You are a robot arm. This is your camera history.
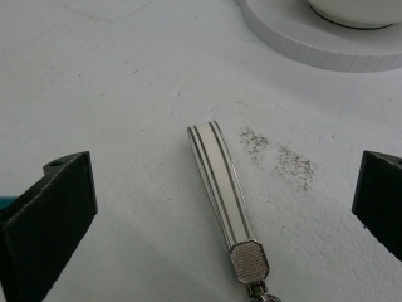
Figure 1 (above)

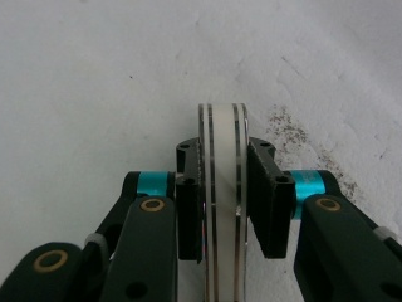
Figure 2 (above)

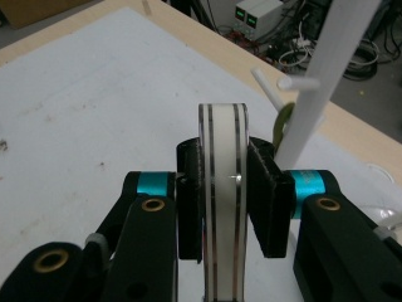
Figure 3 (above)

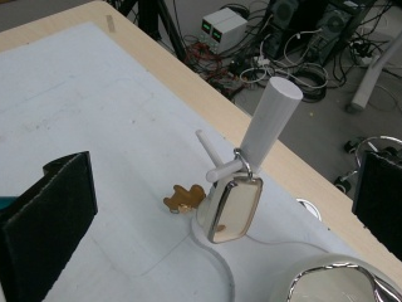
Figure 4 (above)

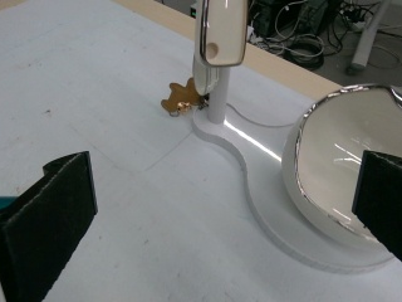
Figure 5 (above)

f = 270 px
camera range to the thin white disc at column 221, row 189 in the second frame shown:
8 centimeters
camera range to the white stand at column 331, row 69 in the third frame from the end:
16 centimeters
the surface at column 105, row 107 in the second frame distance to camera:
12 centimeters
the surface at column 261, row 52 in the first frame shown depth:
22 centimeters
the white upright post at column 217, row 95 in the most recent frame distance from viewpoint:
30 centimeters
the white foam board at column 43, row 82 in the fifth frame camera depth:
38 centimeters
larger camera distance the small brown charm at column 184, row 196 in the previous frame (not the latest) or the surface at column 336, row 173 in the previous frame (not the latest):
the surface at column 336, row 173 in the previous frame (not the latest)
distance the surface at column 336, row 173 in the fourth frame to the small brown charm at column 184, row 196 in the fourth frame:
105 centimeters
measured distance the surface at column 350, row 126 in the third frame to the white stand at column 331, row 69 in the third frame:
29 centimeters
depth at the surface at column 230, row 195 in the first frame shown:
14 centimeters
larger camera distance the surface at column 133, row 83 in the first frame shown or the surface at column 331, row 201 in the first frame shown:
the surface at column 133, row 83 in the first frame shown
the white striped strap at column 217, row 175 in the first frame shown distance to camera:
14 centimeters
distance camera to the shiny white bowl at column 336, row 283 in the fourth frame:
28 centimeters
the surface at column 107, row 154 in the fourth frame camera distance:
40 centimeters
